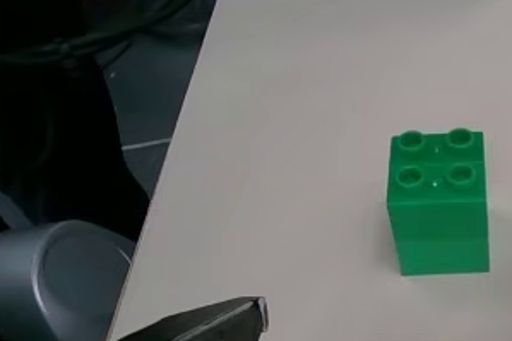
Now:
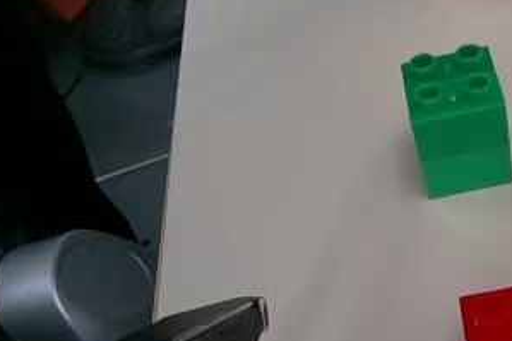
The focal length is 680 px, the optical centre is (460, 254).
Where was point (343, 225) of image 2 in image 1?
[306, 289]
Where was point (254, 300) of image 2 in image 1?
on the gripper
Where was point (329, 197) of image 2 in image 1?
[299, 256]
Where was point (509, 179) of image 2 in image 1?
[485, 268]
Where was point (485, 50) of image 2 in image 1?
[478, 136]
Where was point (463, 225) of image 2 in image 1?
[426, 311]
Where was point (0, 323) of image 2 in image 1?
out of view
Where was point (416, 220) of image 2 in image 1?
[381, 297]
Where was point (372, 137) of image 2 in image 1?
[356, 198]
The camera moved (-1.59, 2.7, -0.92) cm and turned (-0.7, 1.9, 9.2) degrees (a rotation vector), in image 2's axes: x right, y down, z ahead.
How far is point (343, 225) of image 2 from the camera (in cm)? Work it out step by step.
Match in image 1: (306, 289)
Lens distortion: small
Without the rotation = (306, 289) rotated by (0.7, -1.9, -9.2) degrees = (289, 307)
Shift in y = 307 - 225 = 82 px
Pixels from centre = 307 - 254 = 53 px
Depth = (focal length × move down - pixels from centre × move ahead) / shift = (680 × 2.7 - 53 × (-0.92)) / 82 = (1836 - (-48.76)) / 82 = 1884.76 / 82 = 23.0 cm
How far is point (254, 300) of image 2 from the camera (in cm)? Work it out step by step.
Match in image 1: it moves with the camera, so can't triangulate
Estimated depth ≈ 9.9 cm
